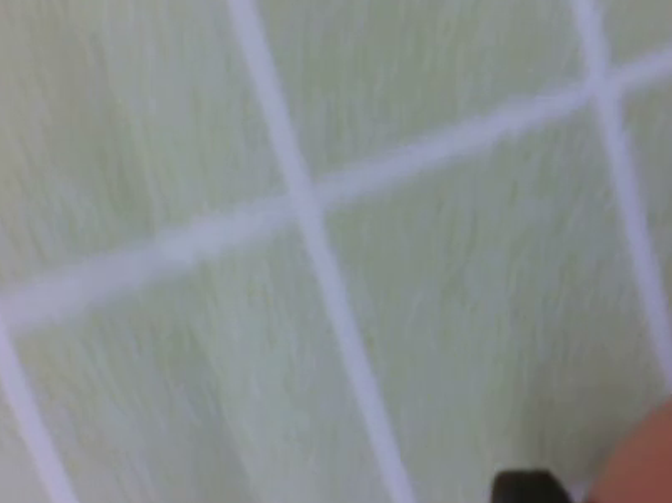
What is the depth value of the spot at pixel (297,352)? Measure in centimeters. 13.2cm
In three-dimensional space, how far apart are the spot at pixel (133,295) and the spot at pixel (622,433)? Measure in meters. 0.070m
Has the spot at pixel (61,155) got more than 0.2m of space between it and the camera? No
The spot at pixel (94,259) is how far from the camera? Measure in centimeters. 12.5cm
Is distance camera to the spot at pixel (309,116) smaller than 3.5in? No
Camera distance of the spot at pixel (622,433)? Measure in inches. 5.6in
